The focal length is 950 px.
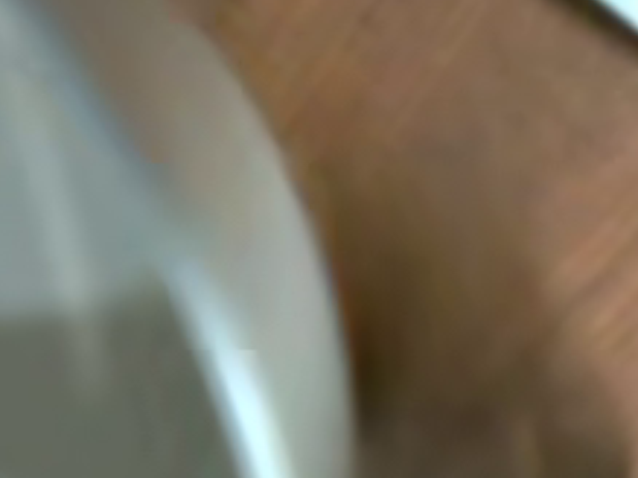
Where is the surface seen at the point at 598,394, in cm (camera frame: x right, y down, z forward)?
(3.6, 2.0, 12.2)

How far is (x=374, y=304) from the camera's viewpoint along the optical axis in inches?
5.03

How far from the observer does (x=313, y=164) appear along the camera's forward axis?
0.125 m

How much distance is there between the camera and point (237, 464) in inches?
5.57

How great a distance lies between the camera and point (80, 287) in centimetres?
14.1

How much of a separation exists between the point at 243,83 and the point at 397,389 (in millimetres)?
46

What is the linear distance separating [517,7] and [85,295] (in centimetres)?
7.3

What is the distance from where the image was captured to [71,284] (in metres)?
0.141

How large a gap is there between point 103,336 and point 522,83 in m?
0.071

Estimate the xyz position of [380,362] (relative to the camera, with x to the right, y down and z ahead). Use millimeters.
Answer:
(8, 17, 130)

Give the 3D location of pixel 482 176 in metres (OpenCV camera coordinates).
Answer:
(0.020, -0.008, 0.119)

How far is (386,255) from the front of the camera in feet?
0.412

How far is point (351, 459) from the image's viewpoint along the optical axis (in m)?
0.135

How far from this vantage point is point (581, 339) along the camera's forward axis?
0.121 metres

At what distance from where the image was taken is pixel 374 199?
12.4 centimetres
